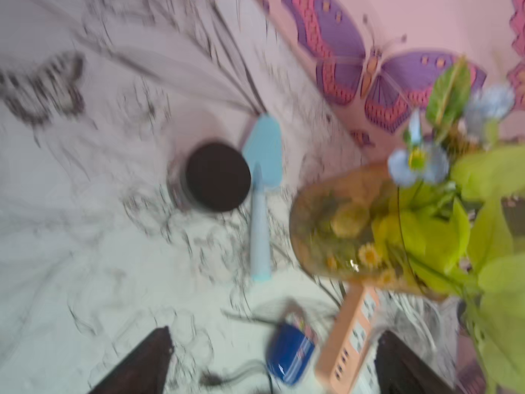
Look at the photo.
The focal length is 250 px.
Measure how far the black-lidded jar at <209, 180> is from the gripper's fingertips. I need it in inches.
6.7 inches
